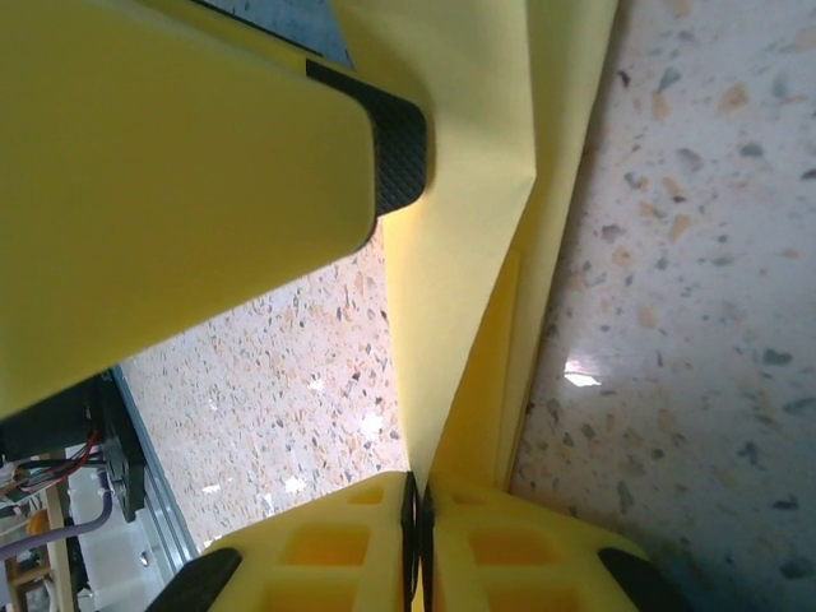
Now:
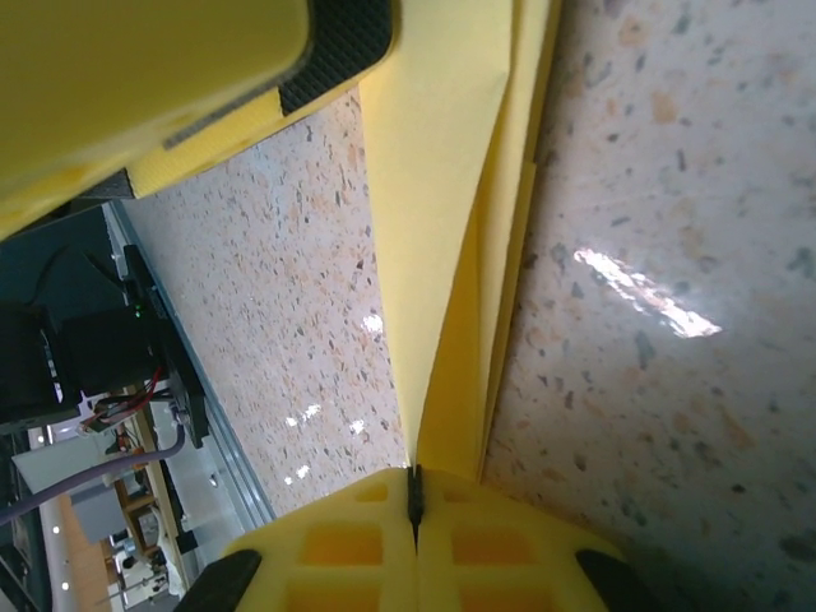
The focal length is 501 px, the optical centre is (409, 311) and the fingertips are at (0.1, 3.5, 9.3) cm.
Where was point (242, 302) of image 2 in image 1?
[213, 383]
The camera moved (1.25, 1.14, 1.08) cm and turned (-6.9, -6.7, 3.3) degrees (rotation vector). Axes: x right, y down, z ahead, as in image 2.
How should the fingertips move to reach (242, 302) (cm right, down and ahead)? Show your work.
Match in image 1: (213, 383)
Lens distortion: small
With the camera's turn undone = (213, 383) rotated by (6.9, 6.7, -3.3) degrees = (282, 330)
Disparity in x = 282 - 242 = 40 px
Pixels from centre = 282 - 409 = -127 px
Depth = (focal length * move right - pixels from centre * move ahead) / disparity = (501 * 1.25 - (-127) * 1.08) / 40 = (626.25 - (-137.16)) / 40 = 763.41 / 40 = 19.1 cm
Right of the camera = (x - centre x) * depth / focal length = (242 - 409) * 19.1 / 501 = -6.4 cm
Down from the camera = (y - centre y) * depth / focal length = (302 - 311) * 19.1 / 501 = -0.3 cm
Offset = (right, down, depth) - fingertips = (-6.4, -0.3, 19.1) - (0.1, 3.5, 9.3) = (-6.5, -3.8, 9.8) cm
Between the fingers? no
